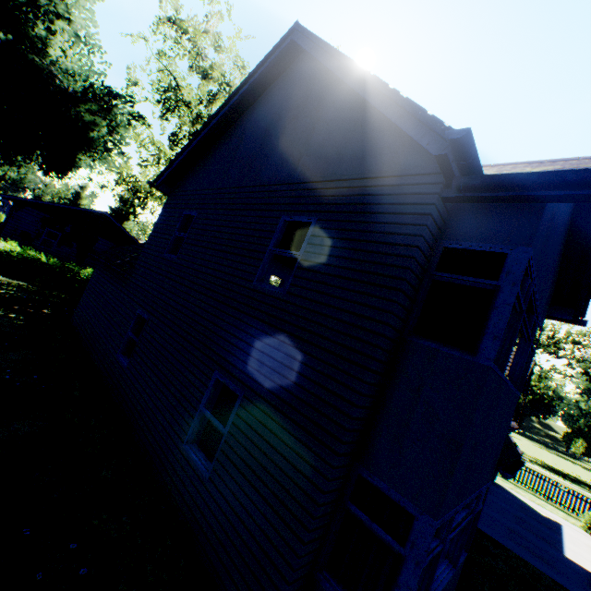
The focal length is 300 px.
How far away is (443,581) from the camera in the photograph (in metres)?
4.97

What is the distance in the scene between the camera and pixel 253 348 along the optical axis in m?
5.52

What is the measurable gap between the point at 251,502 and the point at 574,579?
40.3ft

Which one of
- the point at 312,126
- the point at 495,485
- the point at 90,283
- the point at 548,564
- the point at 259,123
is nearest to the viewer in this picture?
the point at 312,126

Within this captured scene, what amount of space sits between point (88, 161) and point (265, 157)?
26.7m

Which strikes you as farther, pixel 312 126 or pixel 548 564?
pixel 548 564

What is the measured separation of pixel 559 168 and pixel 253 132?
23.8 ft

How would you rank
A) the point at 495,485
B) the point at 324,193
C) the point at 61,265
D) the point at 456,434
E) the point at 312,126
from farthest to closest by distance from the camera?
1. the point at 61,265
2. the point at 495,485
3. the point at 312,126
4. the point at 324,193
5. the point at 456,434

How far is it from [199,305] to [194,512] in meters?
4.15

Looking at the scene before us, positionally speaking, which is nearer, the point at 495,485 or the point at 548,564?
the point at 548,564

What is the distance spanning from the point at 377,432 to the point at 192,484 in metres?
3.56

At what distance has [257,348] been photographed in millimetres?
5461

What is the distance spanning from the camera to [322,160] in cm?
609

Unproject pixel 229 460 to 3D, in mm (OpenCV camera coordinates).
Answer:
(-1113, 2778, 4980)

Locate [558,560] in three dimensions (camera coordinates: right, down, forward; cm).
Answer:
(911, 920, 1024)

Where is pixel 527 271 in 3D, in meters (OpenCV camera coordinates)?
(3.25, -0.34, 4.13)

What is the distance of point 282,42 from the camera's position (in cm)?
799

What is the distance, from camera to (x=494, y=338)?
3.65 m

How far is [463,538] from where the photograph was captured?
18.1ft

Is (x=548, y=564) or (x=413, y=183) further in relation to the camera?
(x=548, y=564)

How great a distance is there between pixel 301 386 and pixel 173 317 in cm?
479

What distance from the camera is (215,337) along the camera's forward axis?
6.38m

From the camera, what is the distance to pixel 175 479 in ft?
18.6
